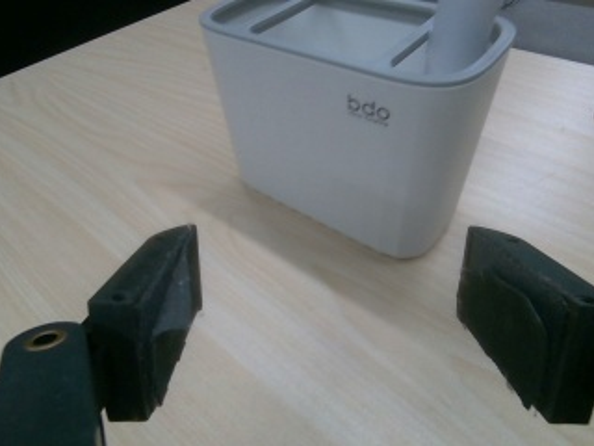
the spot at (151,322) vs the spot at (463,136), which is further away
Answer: The spot at (463,136).
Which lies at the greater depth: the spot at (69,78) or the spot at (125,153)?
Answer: The spot at (69,78).
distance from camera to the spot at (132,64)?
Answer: 43.3 cm.
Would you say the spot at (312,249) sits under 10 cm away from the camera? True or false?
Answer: False.
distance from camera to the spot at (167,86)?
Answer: 39.3 cm.
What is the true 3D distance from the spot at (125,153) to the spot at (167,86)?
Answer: 10.6 cm.
